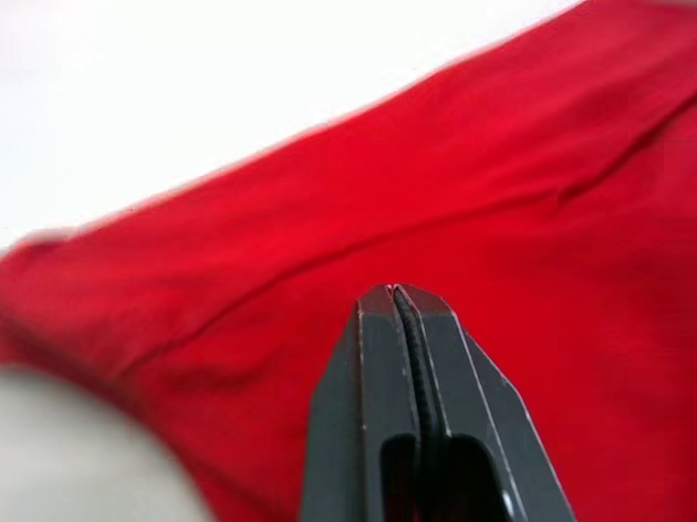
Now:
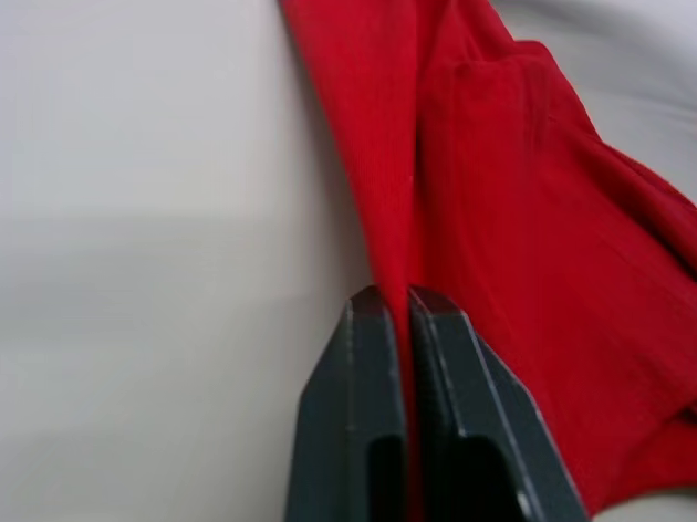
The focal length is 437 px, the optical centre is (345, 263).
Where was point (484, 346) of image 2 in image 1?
on the gripper
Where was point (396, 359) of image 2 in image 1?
on the gripper
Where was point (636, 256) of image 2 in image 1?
out of view
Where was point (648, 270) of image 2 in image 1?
out of view
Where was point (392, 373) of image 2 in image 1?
on the gripper
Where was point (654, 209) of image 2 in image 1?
out of view
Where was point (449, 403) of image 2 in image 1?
on the gripper
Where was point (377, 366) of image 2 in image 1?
on the gripper
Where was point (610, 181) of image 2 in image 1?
out of view
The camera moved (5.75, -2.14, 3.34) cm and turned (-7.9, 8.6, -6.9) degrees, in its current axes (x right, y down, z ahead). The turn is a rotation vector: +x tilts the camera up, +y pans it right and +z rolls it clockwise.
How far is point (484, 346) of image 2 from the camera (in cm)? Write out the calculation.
Same point in image 1: it moves with the camera, so can't triangulate
Depth ≈ 6.9 cm
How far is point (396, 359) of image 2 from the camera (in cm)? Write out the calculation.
Same point in image 1: it moves with the camera, so can't triangulate
Depth ≈ 6.5 cm
